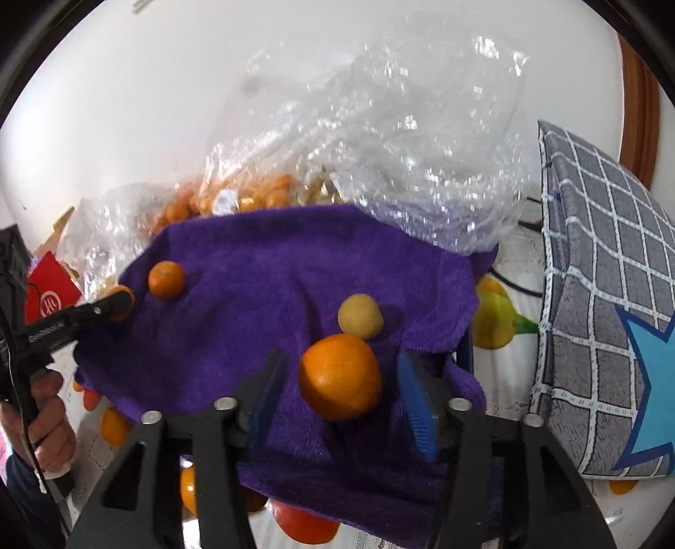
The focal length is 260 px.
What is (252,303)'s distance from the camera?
199 millimetres

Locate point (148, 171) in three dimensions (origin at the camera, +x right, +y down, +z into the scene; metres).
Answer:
(-0.432, -0.260, 0.417)

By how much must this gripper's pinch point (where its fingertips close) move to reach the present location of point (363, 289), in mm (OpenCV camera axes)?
(14, -35, 57)

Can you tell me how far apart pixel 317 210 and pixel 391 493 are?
21.0cm

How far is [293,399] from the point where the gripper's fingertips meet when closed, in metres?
0.040

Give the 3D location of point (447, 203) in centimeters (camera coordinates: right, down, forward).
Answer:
(7.9, -6.3, 17.7)

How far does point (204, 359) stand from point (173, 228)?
19.8 centimetres

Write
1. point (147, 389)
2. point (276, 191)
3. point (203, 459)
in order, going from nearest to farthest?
point (203, 459), point (147, 389), point (276, 191)

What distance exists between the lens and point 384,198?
200 mm

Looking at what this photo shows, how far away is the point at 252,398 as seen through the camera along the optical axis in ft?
0.246

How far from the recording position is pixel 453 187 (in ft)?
0.595

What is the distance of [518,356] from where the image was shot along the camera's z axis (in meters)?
0.133

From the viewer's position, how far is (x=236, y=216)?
0.807ft

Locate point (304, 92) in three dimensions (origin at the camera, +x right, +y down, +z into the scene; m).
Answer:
(-0.049, -0.248, 0.261)

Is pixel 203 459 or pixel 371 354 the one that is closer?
pixel 203 459

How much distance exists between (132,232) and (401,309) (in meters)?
0.390

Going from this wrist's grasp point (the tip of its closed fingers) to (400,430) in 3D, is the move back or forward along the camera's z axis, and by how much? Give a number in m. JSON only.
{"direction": "back", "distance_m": 0.019}

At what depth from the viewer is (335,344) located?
0.108 meters

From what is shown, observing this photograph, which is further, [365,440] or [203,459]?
[365,440]

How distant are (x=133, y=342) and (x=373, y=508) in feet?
0.817

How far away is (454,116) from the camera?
0.511 ft

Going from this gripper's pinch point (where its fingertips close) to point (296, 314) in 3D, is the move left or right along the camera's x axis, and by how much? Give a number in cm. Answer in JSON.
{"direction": "left", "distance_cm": 3.3}

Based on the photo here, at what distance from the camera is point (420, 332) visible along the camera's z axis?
0.461 ft

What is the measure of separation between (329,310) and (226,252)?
0.149m

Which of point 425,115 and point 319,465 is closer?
point 319,465

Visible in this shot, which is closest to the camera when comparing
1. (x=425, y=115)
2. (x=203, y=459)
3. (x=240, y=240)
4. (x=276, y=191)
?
(x=203, y=459)

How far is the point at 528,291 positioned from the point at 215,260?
0.291 metres
